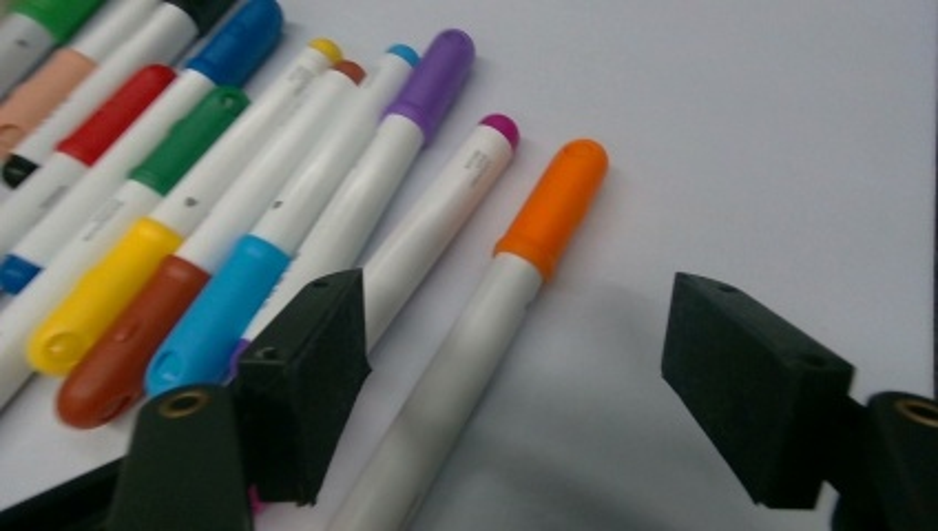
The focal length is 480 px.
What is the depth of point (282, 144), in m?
0.155
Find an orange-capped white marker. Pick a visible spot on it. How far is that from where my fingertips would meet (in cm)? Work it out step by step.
Where the fingertips would meet: pixel (506, 293), depth: about 11.2 cm
Orange-capped white marker: pixel (487, 315), depth: about 12.2 cm
Ahead = object depth - fingertip depth = 12.2 - 11.2 = 1.0 cm
Right of the fingertips: about -0.4 cm
Down from the fingertips: about 0.6 cm
Distance = sqrt(ahead^2 + right^2 + down^2) = sqrt(1.0^2 + (-0.4)^2 + 0.6^2) = 1.2 cm
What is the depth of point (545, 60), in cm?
18.2
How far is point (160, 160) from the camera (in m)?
0.154
